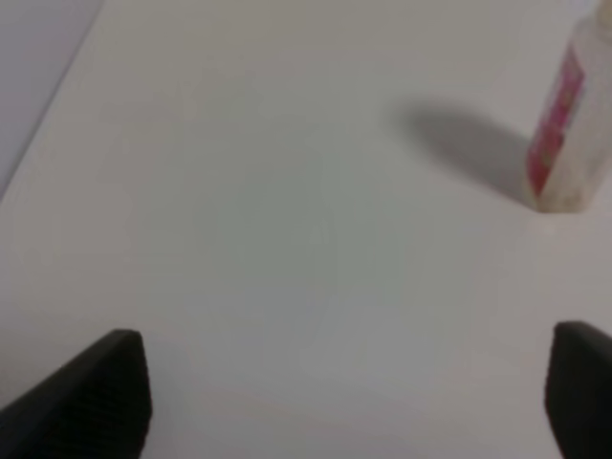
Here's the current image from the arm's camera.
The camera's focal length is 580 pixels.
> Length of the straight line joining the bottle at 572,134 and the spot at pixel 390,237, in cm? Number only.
13.2
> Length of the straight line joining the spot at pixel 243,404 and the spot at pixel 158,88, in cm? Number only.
30.4
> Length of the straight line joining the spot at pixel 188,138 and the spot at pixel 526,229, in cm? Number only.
27.0
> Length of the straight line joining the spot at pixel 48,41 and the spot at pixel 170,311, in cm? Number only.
27.9
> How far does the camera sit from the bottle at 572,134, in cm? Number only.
36.7
